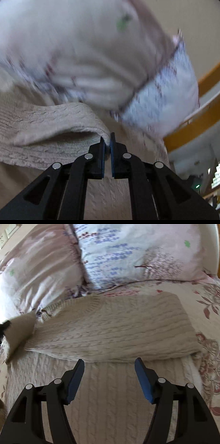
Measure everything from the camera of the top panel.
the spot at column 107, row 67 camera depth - 7.8 in
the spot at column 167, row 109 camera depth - 14.6 in
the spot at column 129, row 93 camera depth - 11.7 in
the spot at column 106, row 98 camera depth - 9.8 in
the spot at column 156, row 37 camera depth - 7.5 in
